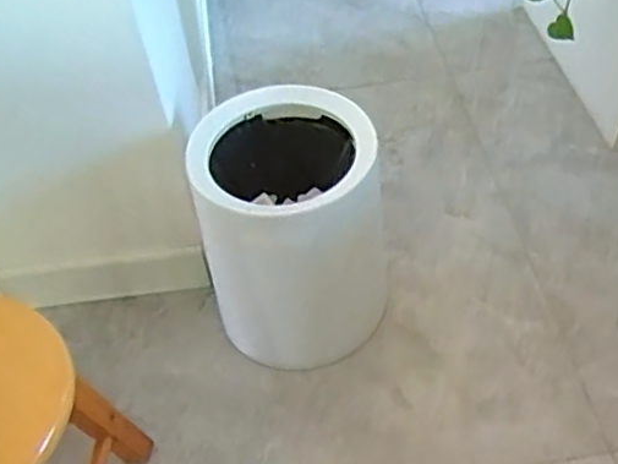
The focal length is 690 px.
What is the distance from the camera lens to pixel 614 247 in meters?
1.056

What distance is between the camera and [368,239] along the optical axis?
2.825 feet

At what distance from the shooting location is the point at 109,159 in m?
0.942

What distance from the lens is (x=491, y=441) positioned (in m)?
0.865

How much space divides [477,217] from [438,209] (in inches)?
2.55

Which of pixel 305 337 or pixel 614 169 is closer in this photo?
pixel 305 337

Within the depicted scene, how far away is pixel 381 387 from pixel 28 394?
48.0 centimetres

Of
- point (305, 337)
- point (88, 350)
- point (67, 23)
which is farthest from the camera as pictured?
point (88, 350)

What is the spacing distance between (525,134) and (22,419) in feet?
3.138

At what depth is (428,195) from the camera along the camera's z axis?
3.823 feet

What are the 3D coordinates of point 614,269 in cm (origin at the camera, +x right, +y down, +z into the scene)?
(46.3, 5.8, 102.9)

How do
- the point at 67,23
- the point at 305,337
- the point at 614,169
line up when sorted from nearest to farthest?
the point at 67,23
the point at 305,337
the point at 614,169

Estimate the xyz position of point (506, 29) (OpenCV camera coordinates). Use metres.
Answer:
(0.407, -0.413, 1.439)

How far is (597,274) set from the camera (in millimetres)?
1023

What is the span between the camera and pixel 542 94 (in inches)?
50.92

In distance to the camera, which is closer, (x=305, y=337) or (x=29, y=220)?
(x=305, y=337)

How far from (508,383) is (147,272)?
54.9 cm

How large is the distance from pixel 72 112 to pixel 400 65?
0.709 m

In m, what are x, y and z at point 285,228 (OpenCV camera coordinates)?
(-0.024, -0.003, 0.744)

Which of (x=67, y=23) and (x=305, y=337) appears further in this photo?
(x=305, y=337)

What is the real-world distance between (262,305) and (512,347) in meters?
0.356

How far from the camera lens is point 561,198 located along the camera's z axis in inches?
44.41

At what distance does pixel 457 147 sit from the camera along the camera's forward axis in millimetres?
1232
